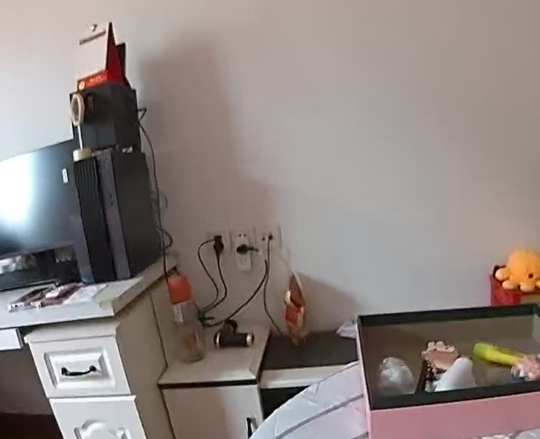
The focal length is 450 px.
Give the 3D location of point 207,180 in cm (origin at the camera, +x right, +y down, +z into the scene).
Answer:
(-21.3, -13.9, 153.5)

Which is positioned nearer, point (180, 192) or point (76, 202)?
point (76, 202)

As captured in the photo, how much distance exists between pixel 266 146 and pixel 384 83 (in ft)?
1.473

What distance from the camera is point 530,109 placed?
1.386m

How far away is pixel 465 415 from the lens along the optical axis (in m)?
0.380

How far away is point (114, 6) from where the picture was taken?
1.512 meters

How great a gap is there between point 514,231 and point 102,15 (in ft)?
5.643

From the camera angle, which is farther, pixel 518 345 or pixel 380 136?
pixel 380 136

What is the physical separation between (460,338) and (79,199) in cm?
105.9

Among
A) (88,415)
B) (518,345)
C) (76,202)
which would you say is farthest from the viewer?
(76,202)

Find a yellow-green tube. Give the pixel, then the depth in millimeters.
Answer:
(498, 354), 509 millimeters

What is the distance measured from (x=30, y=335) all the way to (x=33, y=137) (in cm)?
87.5

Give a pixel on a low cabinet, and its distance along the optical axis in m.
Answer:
(215, 398), 1.207 m

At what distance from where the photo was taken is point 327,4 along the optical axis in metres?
1.431

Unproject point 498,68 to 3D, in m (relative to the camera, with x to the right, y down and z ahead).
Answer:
(0.776, -0.575, 1.387)

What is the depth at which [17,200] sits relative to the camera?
1457mm

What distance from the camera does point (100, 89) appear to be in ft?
4.120

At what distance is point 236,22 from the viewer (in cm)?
147.1

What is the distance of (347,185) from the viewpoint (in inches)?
58.48
